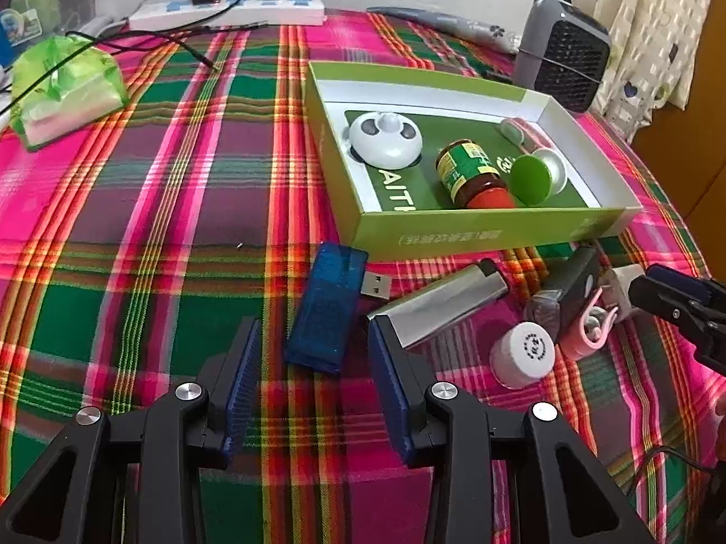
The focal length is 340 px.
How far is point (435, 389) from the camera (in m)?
0.08
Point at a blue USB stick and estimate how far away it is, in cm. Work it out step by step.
Location: (317, 339)
Edges: (301, 300), (354, 314)
Size in pixels = sqrt((354 - 301)^2 + (314 - 300)^2) = 55 px
Actual size ≈ 2.1 cm
Depth = focal length * actual size / size in pixels = 340 * 2.1 / 55 = 13.0 cm
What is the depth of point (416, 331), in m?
0.13
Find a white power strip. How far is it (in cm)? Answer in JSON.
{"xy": [290, 10], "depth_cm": 35.6}
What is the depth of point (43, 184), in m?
0.17
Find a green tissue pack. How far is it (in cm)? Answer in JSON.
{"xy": [85, 88], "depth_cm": 19.0}
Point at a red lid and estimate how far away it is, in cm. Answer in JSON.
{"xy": [494, 199], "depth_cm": 15.7}
